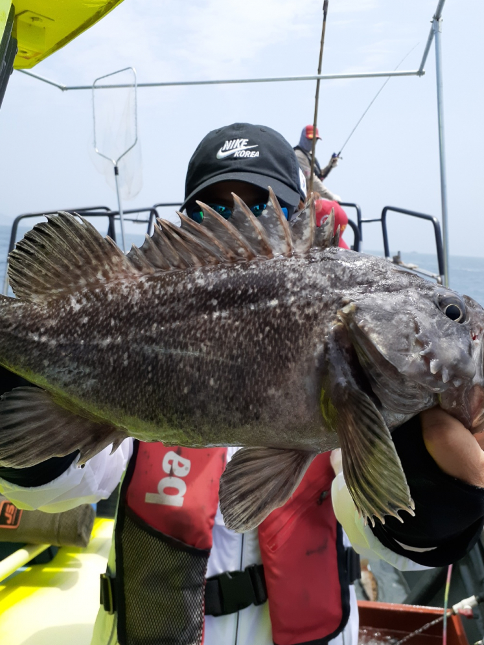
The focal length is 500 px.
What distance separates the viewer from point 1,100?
134 centimetres

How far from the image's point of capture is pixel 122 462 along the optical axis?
8.10ft

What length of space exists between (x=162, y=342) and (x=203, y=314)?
0.13 m

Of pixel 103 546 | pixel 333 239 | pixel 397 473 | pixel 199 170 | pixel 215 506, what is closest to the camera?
pixel 397 473

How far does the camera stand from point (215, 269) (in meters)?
1.39

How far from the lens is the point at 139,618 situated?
200 cm

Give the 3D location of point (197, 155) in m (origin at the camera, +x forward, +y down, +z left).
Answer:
(2.63, -0.88, 0.23)

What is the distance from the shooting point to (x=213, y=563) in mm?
2119

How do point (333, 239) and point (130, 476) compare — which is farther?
point (130, 476)

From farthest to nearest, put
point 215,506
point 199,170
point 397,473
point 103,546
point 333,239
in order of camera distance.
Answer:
point 103,546 > point 199,170 > point 215,506 > point 333,239 > point 397,473

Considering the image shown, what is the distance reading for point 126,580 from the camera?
2.05 meters

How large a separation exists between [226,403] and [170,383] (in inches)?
6.3

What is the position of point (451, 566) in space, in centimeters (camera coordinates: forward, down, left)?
(355, 176, -151)

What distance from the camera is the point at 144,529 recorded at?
80.1 inches

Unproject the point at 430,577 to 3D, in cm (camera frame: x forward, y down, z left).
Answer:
(381, 197, -146)

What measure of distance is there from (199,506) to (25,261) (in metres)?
1.18

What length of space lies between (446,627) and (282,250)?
310cm

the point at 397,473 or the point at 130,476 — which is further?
the point at 130,476

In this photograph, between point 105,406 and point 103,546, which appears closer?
point 105,406

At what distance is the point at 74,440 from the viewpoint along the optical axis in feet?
4.52

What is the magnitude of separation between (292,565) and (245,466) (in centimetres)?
93

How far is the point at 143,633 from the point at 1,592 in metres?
1.83

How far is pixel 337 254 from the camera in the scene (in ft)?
4.39
